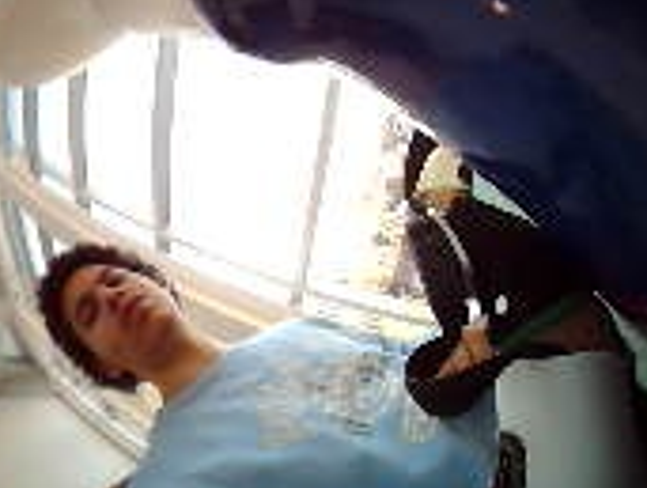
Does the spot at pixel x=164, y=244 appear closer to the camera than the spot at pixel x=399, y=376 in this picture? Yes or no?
No
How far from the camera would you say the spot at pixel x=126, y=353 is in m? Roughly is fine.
0.5
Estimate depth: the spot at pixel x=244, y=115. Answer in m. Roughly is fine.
1.8
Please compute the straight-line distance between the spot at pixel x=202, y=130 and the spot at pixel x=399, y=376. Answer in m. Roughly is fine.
2.0
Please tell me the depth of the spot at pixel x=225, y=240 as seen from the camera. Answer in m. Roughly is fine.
2.2
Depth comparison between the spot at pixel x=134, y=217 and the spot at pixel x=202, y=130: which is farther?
spot at pixel x=134, y=217
